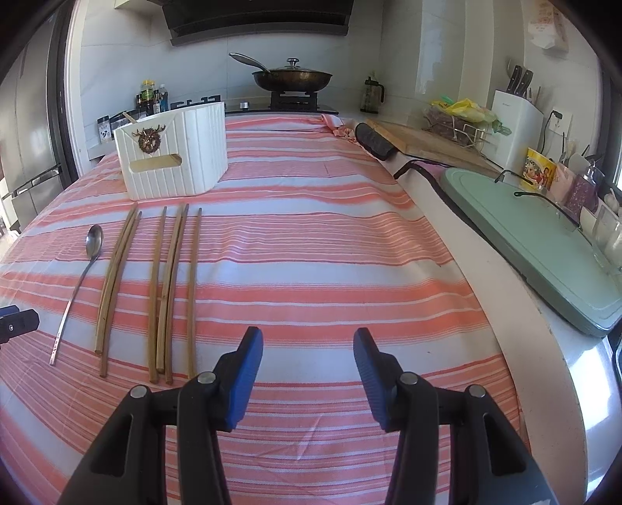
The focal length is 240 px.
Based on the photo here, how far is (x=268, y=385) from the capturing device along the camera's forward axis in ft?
0.426

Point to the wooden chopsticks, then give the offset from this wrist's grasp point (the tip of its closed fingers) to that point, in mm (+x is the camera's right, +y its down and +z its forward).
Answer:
(166, 288), offset (-120, -20, 48)

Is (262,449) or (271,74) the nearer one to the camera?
(262,449)

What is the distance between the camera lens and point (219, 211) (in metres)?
0.272

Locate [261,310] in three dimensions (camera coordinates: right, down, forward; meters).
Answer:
(-0.033, 0.031, 0.172)

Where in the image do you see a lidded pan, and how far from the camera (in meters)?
(292,80), 0.669 meters

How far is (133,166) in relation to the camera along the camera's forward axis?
0.855ft

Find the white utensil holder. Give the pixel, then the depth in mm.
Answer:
(175,155), 261 mm

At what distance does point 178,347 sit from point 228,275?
76 millimetres

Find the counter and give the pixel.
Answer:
[560,373]

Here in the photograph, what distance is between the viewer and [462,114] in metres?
0.478

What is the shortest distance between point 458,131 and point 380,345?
72.8 cm

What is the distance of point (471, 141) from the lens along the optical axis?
532 mm

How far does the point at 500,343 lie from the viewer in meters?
0.133

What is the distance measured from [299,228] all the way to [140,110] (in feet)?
3.883

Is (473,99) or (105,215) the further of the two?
(473,99)

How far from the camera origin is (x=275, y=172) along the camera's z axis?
1.174ft

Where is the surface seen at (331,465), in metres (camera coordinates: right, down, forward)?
(0.013, 0.105, 0.094)

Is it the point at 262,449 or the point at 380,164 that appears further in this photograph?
the point at 380,164

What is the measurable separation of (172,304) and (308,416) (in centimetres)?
13.1

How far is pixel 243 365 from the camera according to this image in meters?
0.085
